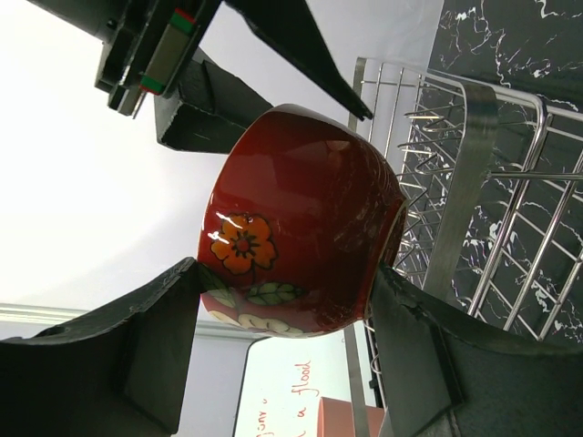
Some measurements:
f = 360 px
depth to the spot at pixel column 189, row 118:
13.6 cm.
distance camera to the spot at pixel column 162, row 278:
11.6 cm.
the spot at pixel column 478, row 33/the spot at pixel column 48, row 31 closer to camera:
The spot at pixel column 478, row 33.
